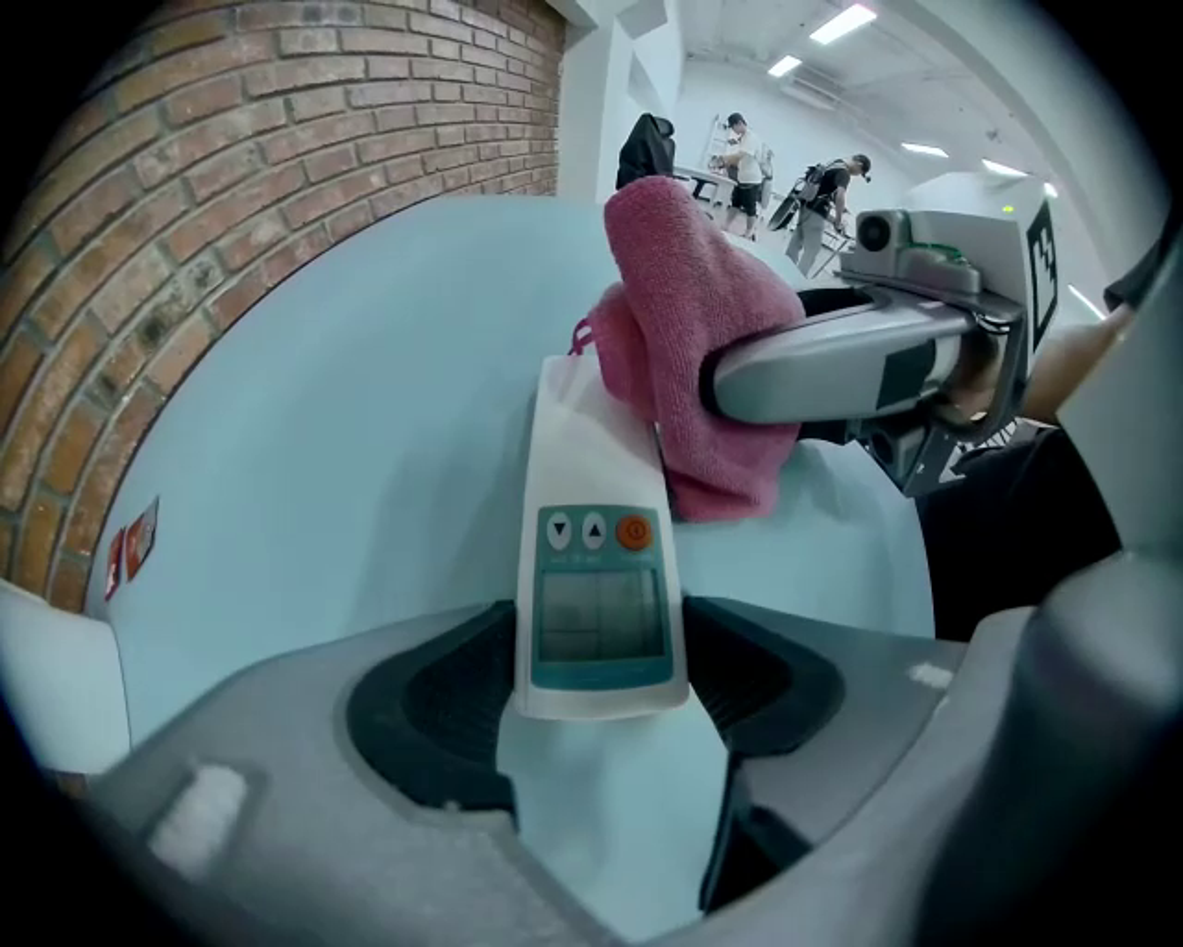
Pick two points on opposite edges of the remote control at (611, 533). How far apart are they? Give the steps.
Real span ≈ 5.7 cm
Edges: (520, 535), (672, 532)
Span in pixels = √((672 − 520)² + (535 − 532)²) = 152 px
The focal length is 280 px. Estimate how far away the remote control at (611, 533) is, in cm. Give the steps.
Depth = focal length × real span ÷ span in pixels = 280 × 5.7 ÷ 152 = 10.5 cm
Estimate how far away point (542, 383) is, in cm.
13.4
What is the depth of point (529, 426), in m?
0.14
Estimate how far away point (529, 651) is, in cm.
7.9
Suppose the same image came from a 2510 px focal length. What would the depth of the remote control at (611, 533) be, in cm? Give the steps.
Depth = focal length × real span ÷ span in pixels = 2510 × 5.7 ÷ 152 = 94.1 cm
